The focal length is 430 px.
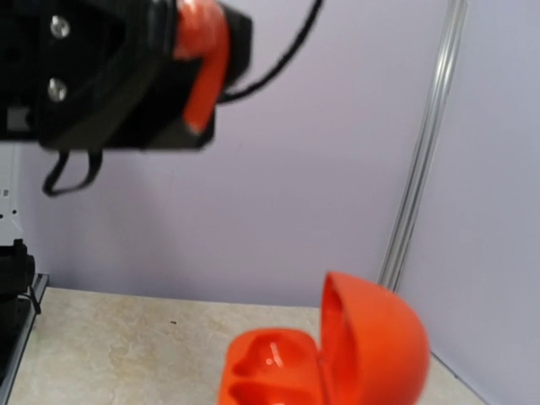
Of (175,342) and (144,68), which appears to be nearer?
(144,68)

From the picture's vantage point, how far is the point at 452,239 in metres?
0.833

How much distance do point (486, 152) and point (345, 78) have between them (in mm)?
312

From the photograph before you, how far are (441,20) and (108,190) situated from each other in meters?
0.784

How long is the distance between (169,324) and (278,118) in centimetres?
42.7

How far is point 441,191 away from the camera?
0.883m

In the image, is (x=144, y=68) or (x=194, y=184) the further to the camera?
(x=194, y=184)

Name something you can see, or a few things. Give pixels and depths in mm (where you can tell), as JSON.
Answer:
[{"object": "held bud", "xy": [201, 51], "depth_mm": 97}, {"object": "case", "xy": [278, 371]}]

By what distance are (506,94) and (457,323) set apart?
17.66 inches

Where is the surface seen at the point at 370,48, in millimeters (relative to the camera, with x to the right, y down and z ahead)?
(214, -314, 836)

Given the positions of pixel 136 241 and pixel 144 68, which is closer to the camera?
pixel 144 68

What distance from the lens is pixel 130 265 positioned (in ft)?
2.622

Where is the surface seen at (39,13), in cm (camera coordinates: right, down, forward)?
(-7.8, -6.5, 13.2)

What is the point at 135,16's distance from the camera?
0.311 feet

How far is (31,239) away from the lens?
72.8 centimetres

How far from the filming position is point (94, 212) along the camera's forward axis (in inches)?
29.69

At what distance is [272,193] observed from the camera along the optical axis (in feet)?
2.801

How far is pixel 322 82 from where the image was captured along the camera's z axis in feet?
2.700
